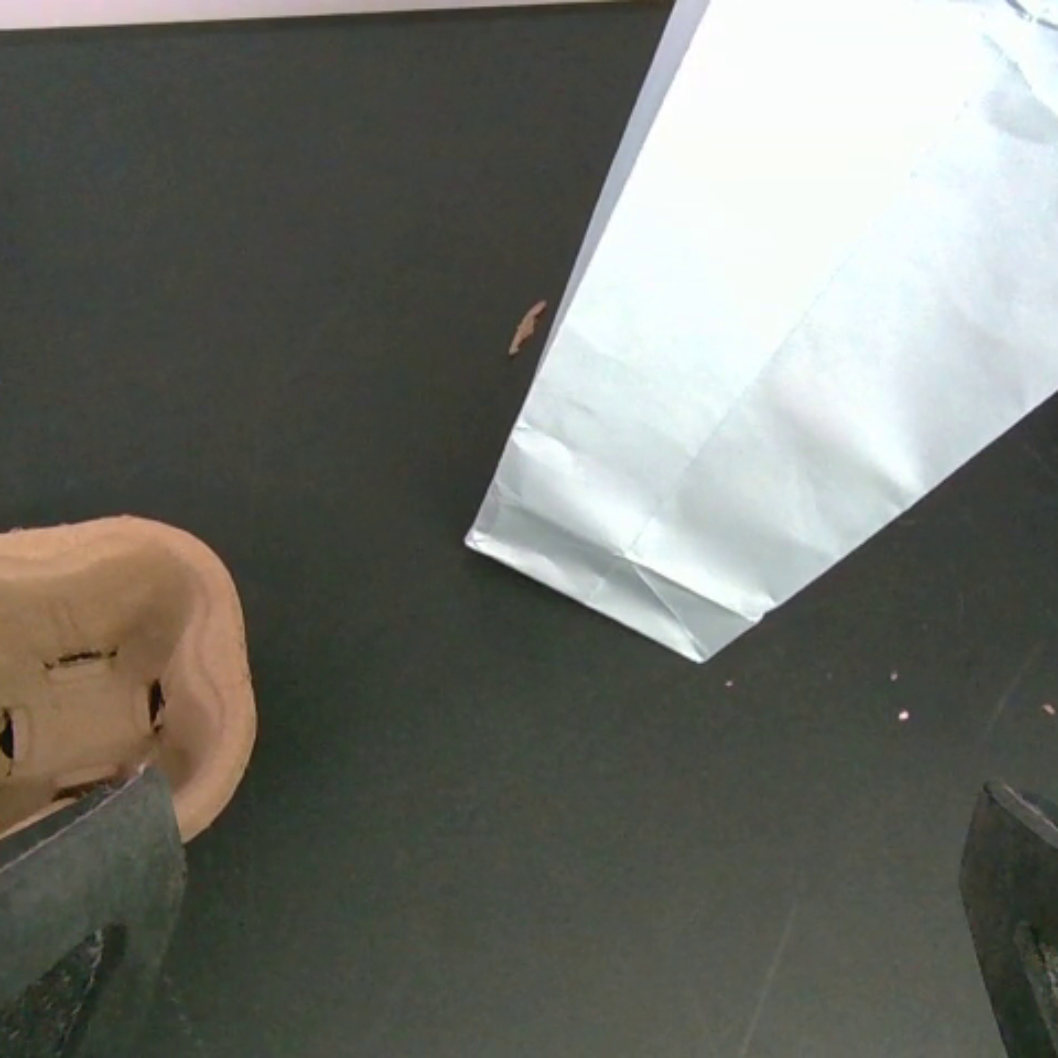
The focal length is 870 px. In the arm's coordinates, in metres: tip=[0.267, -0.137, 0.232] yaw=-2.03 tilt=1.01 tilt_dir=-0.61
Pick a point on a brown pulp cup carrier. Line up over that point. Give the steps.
Brown pulp cup carrier: at (45, 662)
Going straight down, the gripper lands at: (420, 976)
Gap right in the image ≈ -0.133 m
Gap up in the image ≈ 0.087 m
Image right, in the arm's axes = (cos(yaw), sin(yaw)) = (cos(-2.03), sin(-2.03)) = (-0.443, -0.896)
Image up, in the arm's axes = (-sin(yaw), cos(yaw)) = (0.896, -0.443)
Move = gap right × image right + gap up × image up = -0.133 × (-0.443, -0.896) + 0.087 × (0.896, -0.443) = (0.137, 0.081) m
Target = tip + move = (0.267, -0.137) + (0.137, 0.081) = (0.404, -0.056) m
Length of the move = √(0.137² + 0.081²) = 0.159 m
Lined up before the move (within 0.02 m)? 0.159 ≥ 0.02, so no
